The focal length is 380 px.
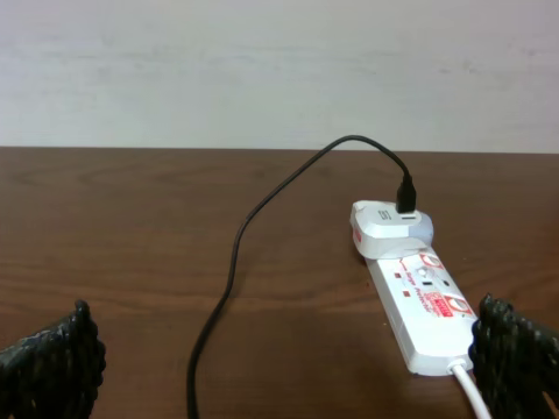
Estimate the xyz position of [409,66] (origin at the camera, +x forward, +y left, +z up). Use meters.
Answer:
(0.567, -0.196, 0.216)

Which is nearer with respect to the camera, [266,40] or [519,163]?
[266,40]

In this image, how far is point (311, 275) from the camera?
36.7 cm

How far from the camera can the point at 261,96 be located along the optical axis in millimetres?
579

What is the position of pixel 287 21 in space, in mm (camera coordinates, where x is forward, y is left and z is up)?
(526, -11, 264)

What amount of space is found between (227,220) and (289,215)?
7.3cm

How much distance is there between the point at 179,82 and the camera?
0.561m

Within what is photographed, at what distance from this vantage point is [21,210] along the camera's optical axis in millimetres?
452

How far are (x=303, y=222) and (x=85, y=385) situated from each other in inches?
14.27

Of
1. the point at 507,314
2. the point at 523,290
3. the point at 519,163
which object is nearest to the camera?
the point at 507,314

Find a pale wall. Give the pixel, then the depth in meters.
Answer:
[261,70], 0.559 meters

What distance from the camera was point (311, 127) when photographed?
1.999 feet

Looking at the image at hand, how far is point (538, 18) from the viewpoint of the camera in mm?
540

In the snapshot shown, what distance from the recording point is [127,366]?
10.91 inches

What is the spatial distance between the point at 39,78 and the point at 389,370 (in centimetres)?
59.6

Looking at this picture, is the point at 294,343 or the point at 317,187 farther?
the point at 317,187

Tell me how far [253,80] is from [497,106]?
1.297 feet

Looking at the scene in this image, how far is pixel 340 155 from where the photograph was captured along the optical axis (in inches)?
24.07
